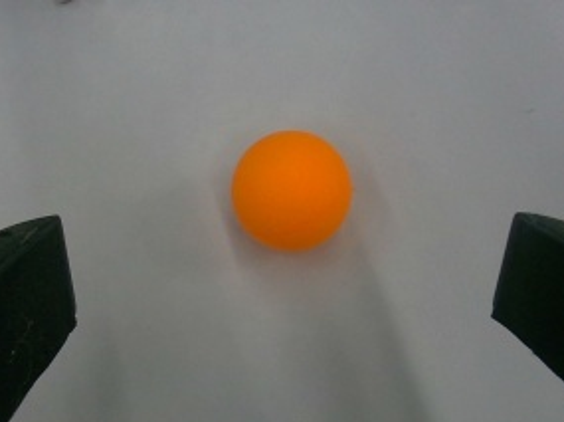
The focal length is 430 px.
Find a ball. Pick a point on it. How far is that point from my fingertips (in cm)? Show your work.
Where the fingertips would meet: at (286, 262), depth ≈ 11.2 cm
Ball: at (289, 189), depth ≈ 13.2 cm
Forward = object depth − fingertip depth = 13.2 − 11.2 = 2.0 cm
Right of the fingertips ≈ 0.3 cm
Down from the fingertips ≈ -2.1 cm
Distance = √(forward² + right² + down²) = √(2.0² + 0.3² + (-2.1)²) = 2.9 cm
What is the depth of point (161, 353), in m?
0.15
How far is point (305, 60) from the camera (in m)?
0.18
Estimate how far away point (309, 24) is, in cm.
18.6
